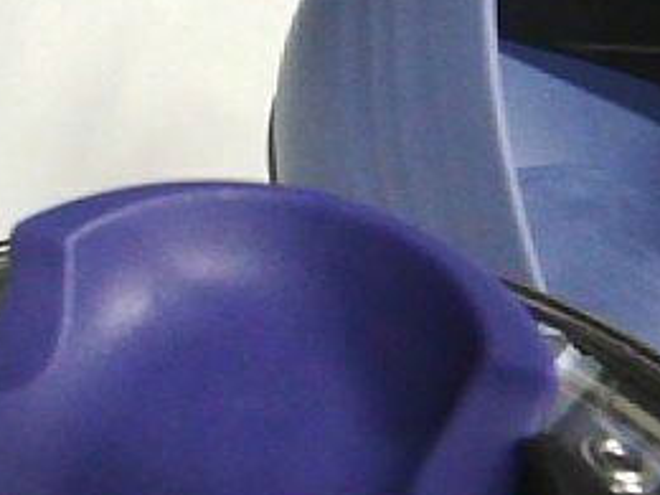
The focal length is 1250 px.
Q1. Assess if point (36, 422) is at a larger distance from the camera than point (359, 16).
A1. no

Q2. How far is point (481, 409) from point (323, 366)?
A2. around 0.8 inches

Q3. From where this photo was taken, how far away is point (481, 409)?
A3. around 4.6 inches

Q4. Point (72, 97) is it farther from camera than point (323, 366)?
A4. yes

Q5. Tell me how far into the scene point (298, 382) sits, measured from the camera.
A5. around 5.0 inches

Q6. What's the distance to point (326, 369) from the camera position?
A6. around 5.1 inches

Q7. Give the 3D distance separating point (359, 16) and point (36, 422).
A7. around 5.7 inches

